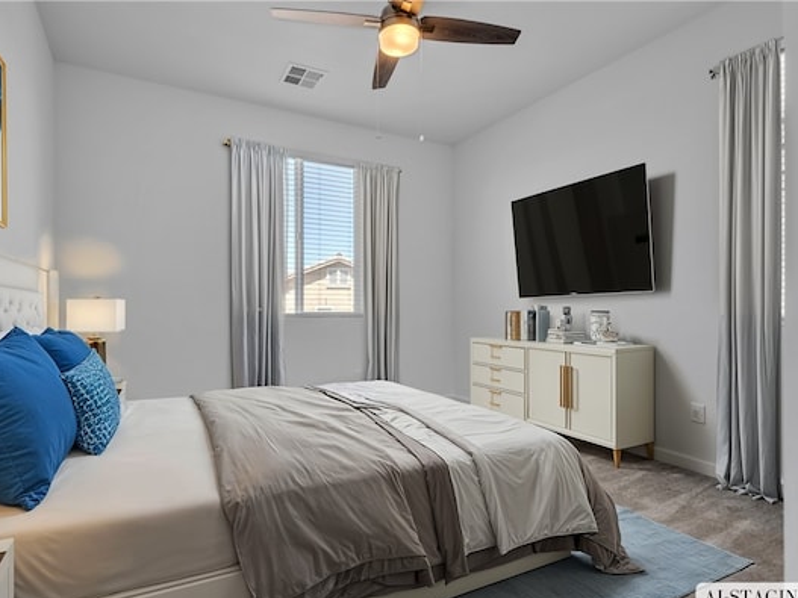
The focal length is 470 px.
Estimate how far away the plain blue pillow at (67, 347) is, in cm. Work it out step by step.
Endpoints: (47, 328), (76, 366)
Actual size ≈ 20.3 cm
Size in pixels = √((76 - 47)² + (366 - 328)²) = 48 px
Distance from the camera = focal length · actual size / size in pixels = 470 · 20.3 / 48 = 198.8 cm
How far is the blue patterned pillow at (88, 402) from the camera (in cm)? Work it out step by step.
Endpoints: (85, 358), (104, 452)
Actual size ≈ 35.9 cm
Size in pixels = √((104 - 85)² + (452 - 358)²) = 96 px
Distance from the camera = focal length · actual size / size in pixels = 470 · 35.9 / 96 = 175.8 cm
